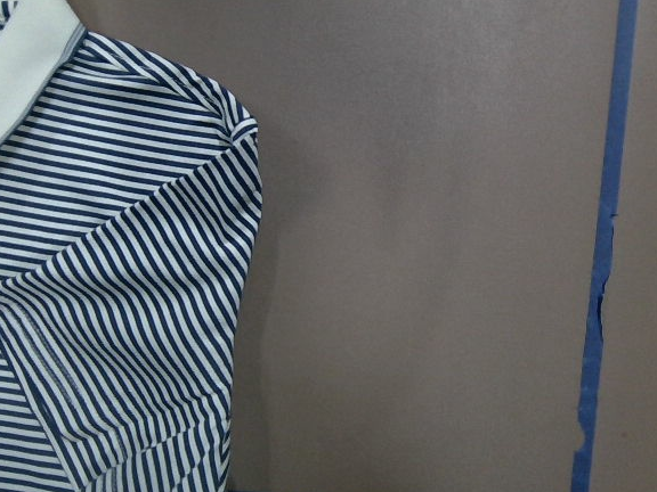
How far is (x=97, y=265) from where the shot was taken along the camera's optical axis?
0.284 meters

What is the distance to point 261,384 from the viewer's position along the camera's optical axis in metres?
0.294

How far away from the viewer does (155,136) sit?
29.6cm

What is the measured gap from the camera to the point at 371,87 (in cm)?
29.2

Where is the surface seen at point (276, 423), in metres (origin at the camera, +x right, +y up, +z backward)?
(-0.029, -0.098, -0.293)

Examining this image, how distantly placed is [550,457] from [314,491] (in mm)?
131

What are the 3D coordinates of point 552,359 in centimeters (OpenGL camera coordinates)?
(12.3, -6.2, -28.7)

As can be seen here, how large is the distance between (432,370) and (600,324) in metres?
0.094

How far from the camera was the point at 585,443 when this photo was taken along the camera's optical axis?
0.285 metres

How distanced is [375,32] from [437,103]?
0.052 metres

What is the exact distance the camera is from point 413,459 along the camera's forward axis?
0.289 m

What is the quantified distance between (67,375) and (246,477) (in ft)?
0.373

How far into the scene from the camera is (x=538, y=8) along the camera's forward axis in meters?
0.289

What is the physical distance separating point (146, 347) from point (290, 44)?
0.601 feet

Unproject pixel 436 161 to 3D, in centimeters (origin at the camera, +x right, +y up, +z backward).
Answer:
(6.0, 4.7, -29.0)

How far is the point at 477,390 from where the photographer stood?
0.288 metres

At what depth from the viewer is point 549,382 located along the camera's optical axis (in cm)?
28.7

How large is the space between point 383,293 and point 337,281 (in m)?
0.027
